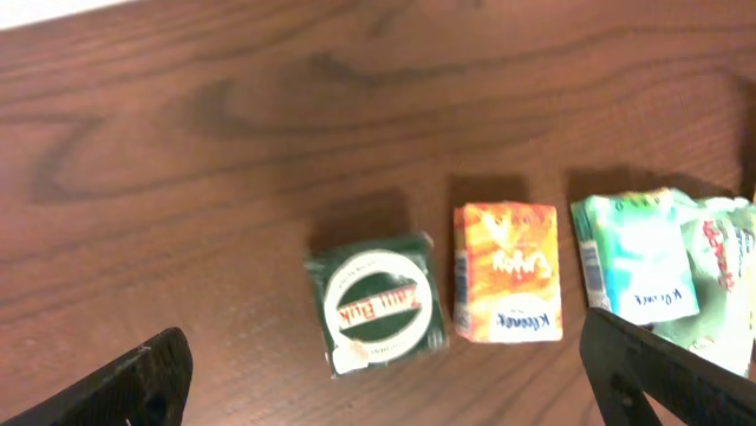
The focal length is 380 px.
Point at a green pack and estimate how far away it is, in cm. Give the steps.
Pixel: (376, 294)
Edge pixels: (365, 241), (393, 361)
Span in pixels = √((393 − 365)² + (361 − 241)²) = 123 px
Actual span ≈ 6.4 cm
Distance from the camera = focal length × actual span ÷ span in pixels = 380 × 6.4 ÷ 123 = 19.8 cm
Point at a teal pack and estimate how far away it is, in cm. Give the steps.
Pixel: (636, 268)
Edge pixels: (621, 195), (647, 323)
Span in pixels = √((647 − 621)² + (323 − 195)²) = 131 px
Actual span ≈ 7.7 cm
Distance from the camera = focal length × actual span ÷ span in pixels = 380 × 7.7 ÷ 131 = 22.3 cm
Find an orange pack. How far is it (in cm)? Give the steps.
Pixel: (508, 307)
Edge pixels: (508, 202), (508, 342)
Span in pixels = 342 − 202 = 140 px
Actual span ≈ 7.8 cm
Distance from the camera = focal length × actual span ÷ span in pixels = 380 × 7.8 ÷ 140 = 21.2 cm
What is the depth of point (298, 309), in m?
0.220
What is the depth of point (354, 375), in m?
0.220
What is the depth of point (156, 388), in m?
0.078
